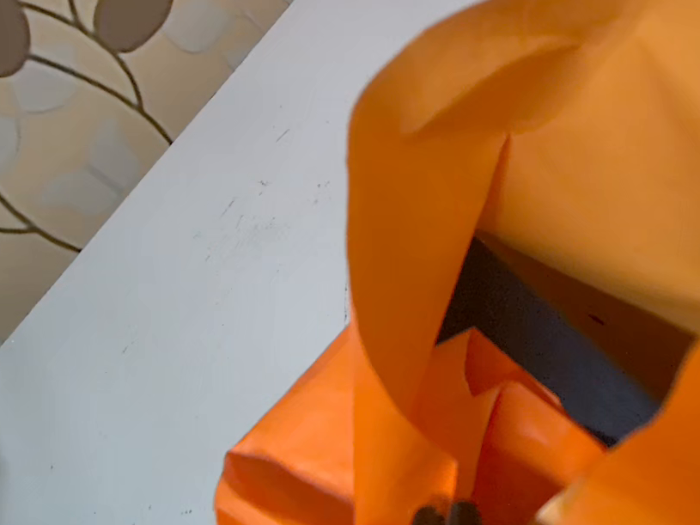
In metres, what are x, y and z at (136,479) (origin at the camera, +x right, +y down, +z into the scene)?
(-0.117, 0.115, 0.370)

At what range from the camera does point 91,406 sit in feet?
1.421

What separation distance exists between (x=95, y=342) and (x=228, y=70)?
1.049 feet

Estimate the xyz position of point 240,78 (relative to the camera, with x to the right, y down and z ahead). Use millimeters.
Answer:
(-99, -166, 563)

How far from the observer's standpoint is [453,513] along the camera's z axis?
9.0cm

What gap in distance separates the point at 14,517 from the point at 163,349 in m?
0.128

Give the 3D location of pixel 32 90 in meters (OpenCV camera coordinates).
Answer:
(-0.278, -0.148, 0.563)

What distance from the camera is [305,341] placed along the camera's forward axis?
13.51 inches

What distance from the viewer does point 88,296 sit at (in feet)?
1.683

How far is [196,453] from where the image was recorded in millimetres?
351

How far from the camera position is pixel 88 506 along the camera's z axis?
1.253 feet

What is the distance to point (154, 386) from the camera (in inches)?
15.86

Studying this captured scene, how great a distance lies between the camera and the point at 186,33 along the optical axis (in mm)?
619

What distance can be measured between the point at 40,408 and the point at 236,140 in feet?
0.764

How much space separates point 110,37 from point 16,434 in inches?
13.19

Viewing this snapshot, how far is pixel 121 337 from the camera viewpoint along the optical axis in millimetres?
453

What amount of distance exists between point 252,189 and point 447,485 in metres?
0.379

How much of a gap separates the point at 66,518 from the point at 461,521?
0.366 meters
